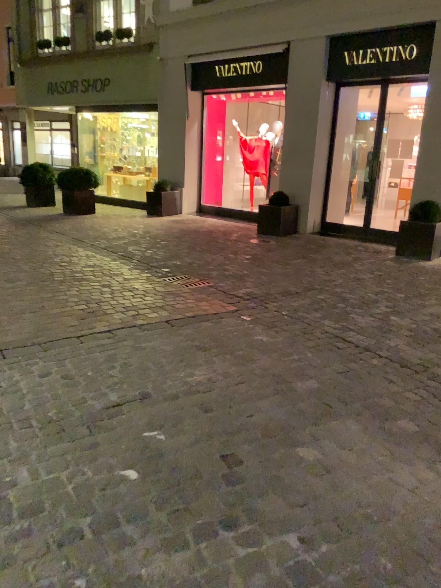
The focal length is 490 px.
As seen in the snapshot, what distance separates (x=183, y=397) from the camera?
259cm

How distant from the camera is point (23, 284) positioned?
4.56 meters

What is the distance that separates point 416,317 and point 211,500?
3.02 meters

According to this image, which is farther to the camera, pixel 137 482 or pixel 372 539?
pixel 137 482

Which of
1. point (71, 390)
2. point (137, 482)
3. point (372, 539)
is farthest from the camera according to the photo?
point (71, 390)

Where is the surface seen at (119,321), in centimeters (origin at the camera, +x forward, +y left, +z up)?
(373, 77, -26)

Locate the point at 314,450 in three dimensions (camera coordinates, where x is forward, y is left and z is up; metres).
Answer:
(2.16, -0.42, -0.72)

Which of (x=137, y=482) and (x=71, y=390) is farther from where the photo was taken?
(x=71, y=390)

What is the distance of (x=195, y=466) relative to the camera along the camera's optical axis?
2006 mm

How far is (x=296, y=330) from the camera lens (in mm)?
3725

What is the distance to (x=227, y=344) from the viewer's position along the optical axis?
3359mm

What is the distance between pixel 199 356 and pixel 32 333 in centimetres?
124

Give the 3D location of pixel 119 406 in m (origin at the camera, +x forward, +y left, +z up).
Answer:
(2.46, 0.51, -0.60)

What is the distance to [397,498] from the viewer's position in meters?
1.88

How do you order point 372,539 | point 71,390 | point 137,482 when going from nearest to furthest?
point 372,539, point 137,482, point 71,390

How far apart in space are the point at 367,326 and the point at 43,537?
297cm

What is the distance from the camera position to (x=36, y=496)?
70.8 inches

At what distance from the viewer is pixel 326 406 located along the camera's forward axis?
2.57 meters

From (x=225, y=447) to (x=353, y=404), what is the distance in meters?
0.85

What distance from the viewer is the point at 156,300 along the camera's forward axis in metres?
4.30

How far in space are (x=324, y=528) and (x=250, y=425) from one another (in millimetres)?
706

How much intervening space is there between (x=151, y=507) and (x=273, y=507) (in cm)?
44
